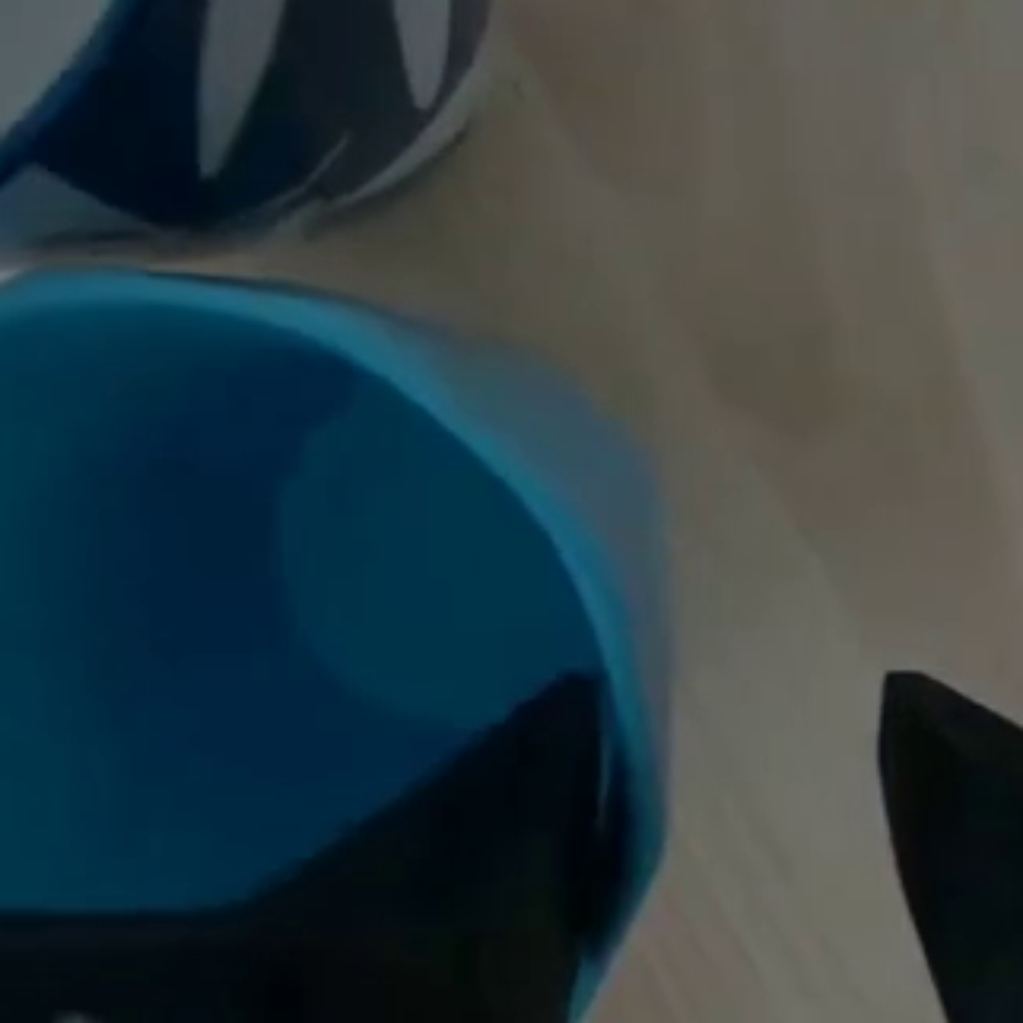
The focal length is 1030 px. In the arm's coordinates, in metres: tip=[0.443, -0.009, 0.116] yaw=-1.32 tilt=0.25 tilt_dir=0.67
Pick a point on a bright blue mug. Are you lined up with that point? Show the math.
Bright blue mug: at (150, 605)
Going straight down, the gripper lands at: (766, 612)
Offset right in the picture ≈ -0.084 m
Offset up in the picture ≈ 0.007 m
Picture right, in the arm's axes = (cos(yaw), sin(yaw)) = (cos(-1.32), sin(-1.32)) = (0.248, -0.969)
Picture up, in the arm's axes = (-sin(yaw), cos(yaw)) = (0.969, 0.248)
Move = offset right * picture right + offset up * picture up = -0.084 * (0.248, -0.969) + 0.007 * (0.969, 0.248) = (-0.014, 0.083) m
New position = tip + move = (0.443, -0.009) + (-0.014, 0.083) = (0.429, 0.074) m
Length of the move = sqrt((-0.014)^2 + 0.083^2) = 0.084 m
Lined up (within 0.02 m)? 0.084 >= 0.02, so no
